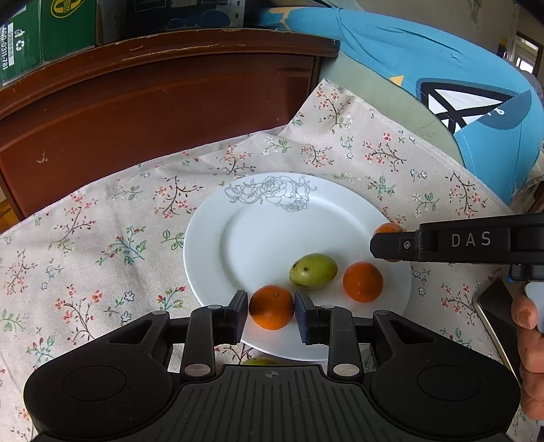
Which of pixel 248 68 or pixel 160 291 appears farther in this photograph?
pixel 248 68

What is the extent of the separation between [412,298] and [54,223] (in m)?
0.377

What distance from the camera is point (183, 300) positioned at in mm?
181

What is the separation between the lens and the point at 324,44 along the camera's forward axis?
0.270 metres

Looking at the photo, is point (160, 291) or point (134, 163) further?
point (134, 163)

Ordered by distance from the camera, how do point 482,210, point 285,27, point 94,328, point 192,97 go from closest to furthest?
point 94,328 → point 482,210 → point 192,97 → point 285,27

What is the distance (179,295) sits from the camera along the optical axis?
7.21 inches

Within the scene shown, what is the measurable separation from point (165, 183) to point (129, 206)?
4.7cm

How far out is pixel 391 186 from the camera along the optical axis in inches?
11.84

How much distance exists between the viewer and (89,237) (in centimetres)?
20.4

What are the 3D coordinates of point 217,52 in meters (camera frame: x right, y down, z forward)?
(-0.059, -0.193, 0.214)

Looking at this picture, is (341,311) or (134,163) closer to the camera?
(341,311)

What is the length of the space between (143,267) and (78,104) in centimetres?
18.1

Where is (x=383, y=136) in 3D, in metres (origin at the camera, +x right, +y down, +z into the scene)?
(0.136, -0.120, 0.273)

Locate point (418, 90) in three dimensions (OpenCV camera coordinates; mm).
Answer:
(166, -165, 220)

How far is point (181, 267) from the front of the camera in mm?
201

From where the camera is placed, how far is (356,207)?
26.3 centimetres

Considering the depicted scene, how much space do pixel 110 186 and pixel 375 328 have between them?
287mm

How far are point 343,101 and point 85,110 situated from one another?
311 mm

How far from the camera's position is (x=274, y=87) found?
0.302 m

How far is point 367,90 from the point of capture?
0.923 ft

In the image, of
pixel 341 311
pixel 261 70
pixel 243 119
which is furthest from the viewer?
pixel 243 119

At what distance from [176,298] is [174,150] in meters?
0.196
